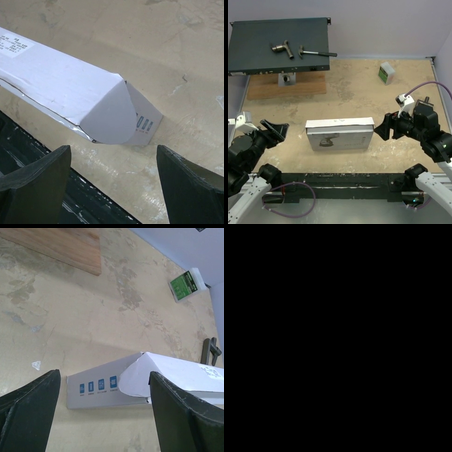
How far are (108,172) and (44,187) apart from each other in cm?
30.2

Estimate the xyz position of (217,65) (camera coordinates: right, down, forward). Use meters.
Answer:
(0.178, -0.078, 0.339)

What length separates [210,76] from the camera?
1.116 ft

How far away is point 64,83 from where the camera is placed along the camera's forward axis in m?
0.169

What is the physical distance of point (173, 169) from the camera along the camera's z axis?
0.343 ft

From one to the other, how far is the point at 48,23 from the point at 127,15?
207 mm

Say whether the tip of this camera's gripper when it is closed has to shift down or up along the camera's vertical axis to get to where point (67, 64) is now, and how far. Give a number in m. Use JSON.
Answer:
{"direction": "up", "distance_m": 0.071}

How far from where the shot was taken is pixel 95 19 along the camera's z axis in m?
0.451

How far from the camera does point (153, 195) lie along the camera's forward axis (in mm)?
344

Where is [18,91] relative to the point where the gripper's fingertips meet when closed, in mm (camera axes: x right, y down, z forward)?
(-79, -45, 23)

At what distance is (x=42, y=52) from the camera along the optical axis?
0.203m

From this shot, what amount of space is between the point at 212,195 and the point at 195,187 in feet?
0.044

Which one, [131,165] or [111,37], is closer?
[131,165]

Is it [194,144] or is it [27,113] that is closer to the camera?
[194,144]

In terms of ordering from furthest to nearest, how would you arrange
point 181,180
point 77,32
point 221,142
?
point 77,32, point 221,142, point 181,180

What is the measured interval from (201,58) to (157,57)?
0.079 meters

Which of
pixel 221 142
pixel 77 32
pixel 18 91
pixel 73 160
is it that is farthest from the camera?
pixel 77 32

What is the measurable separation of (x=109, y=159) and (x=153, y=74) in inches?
7.14

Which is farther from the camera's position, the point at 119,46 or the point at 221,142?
the point at 119,46

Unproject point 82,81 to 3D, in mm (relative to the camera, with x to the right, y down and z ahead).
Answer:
(-24, -25, 169)

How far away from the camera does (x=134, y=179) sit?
0.362m

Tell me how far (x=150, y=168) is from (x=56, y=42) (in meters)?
0.356

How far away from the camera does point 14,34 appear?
0.749 ft

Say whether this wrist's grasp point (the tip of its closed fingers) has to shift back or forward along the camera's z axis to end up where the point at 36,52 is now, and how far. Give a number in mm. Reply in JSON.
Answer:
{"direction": "forward", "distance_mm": 56}

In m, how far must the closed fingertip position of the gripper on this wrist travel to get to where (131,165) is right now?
0.233

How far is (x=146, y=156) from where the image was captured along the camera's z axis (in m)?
0.360

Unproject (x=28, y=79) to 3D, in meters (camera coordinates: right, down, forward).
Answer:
(-0.072, -0.028, 0.175)
